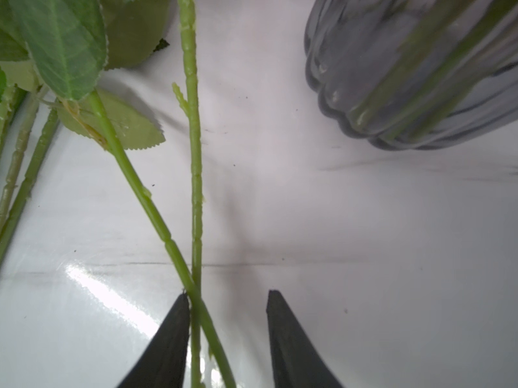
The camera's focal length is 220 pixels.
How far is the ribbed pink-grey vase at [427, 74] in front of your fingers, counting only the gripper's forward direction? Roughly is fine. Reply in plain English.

Around 15 mm forward.

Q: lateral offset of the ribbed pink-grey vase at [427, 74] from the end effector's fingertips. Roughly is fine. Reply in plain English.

Looks like 63 mm to the right.

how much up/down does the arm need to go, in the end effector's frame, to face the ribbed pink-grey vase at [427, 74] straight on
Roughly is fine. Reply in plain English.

Estimate: 87 mm up.

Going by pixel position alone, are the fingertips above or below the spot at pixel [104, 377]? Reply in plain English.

In the camera image, the fingertips are above the spot at pixel [104, 377].

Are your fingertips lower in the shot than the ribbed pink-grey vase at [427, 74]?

Yes.

